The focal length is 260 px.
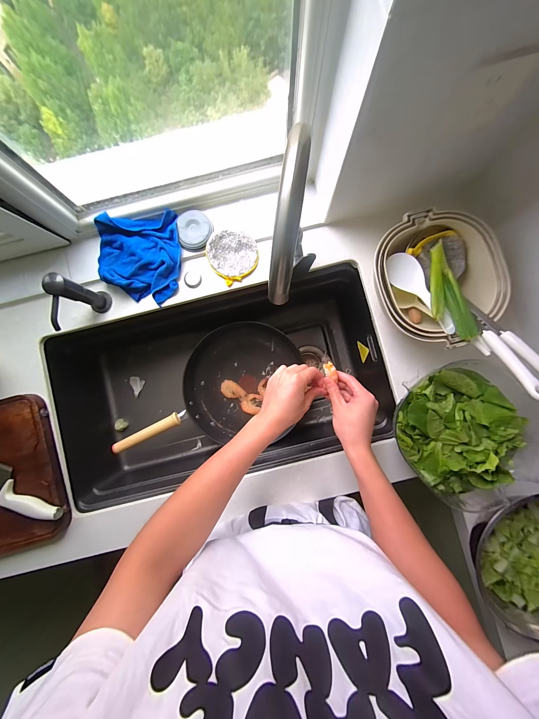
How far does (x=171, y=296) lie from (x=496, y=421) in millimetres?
666

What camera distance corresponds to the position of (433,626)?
9.63 inches

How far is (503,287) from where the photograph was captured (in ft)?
1.507

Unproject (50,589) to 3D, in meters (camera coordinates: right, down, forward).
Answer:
(-0.988, 1.040, 1.178)

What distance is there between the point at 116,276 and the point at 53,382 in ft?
0.929

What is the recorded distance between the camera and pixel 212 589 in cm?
29.2

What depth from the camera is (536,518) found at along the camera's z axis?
0.490 meters

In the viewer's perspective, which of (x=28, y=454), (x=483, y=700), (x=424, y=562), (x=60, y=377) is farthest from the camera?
(x=60, y=377)

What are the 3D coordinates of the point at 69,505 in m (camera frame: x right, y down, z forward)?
(-0.422, 0.309, 0.552)

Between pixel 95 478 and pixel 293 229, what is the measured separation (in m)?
0.764

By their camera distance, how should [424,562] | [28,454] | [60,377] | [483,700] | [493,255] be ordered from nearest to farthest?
[483,700]
[424,562]
[493,255]
[28,454]
[60,377]

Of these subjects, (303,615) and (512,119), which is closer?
(303,615)

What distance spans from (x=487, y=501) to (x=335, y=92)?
2.318ft

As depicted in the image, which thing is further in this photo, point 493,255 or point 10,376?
point 10,376

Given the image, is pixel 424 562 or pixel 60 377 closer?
pixel 424 562

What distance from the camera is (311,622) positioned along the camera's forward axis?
277mm

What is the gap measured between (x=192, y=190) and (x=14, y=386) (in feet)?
2.054

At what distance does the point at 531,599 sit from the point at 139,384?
97.9 centimetres

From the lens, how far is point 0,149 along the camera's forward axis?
408 mm

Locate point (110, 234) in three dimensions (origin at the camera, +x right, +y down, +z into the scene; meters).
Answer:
(-0.340, -0.268, 0.557)

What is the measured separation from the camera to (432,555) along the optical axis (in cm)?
35.0

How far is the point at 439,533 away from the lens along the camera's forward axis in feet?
2.614

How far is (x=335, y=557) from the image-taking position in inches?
13.30
